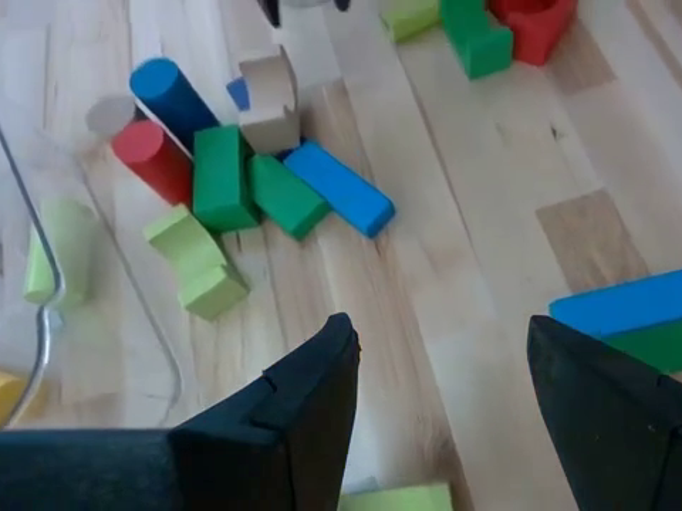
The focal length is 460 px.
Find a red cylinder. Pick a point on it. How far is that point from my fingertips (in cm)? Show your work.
Where the fingertips would meet: at (443, 341), depth ~ 11.0 cm
Red cylinder: at (148, 151), depth ~ 25.3 cm
Ahead = object depth - fingertip depth = 25.3 - 11.0 = 14.3 cm
Right of the fingertips ~ -15.0 cm
Down from the fingertips ~ -8.0 cm
Total distance = sqrt(ahead**2 + right**2 + down**2) = sqrt(14.3**2 + (-15.0)**2 + (-8.0)**2) = 22.2 cm
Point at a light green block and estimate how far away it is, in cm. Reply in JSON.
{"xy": [66, 217], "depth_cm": 31.6}
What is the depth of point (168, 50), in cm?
36.5
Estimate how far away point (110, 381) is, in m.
0.270
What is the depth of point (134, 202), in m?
0.314
